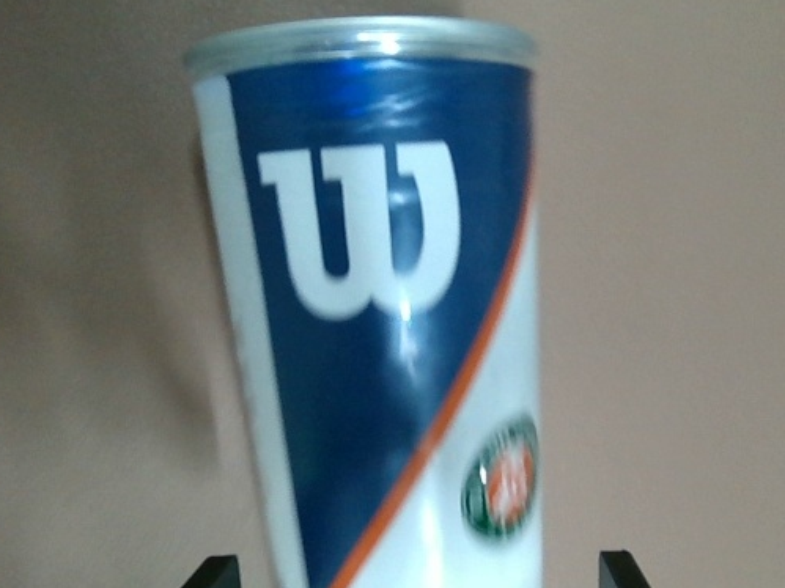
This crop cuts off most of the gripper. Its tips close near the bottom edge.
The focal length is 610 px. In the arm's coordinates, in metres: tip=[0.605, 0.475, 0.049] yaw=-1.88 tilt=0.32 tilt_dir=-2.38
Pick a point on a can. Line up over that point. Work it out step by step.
Can: at (368, 158)
Spot straight below the gripper: (421, 563)
Offset right in the image ≈ -0.011 m
Offset up in the image ≈ 0.105 m
Image right, in the arm's axes = (cos(yaw), sin(yaw)) = (cos(-1.88), sin(-1.88)) = (-0.304, -0.953)
Image up, in the arm's axes = (-sin(yaw), cos(yaw)) = (0.953, -0.304)
Move = offset right × image right + offset up × image up = -0.011 × (-0.304, -0.953) + 0.105 × (0.953, -0.304) = (0.103, -0.021) m
Target = tip + move = (0.605, 0.475) + (0.103, -0.021) = (0.708, 0.454) m
Length of the move = √(0.103² + (-0.021)²) = 0.105 m
Already lined up (within 0.02 m)? 0.105 ≥ 0.02, so no
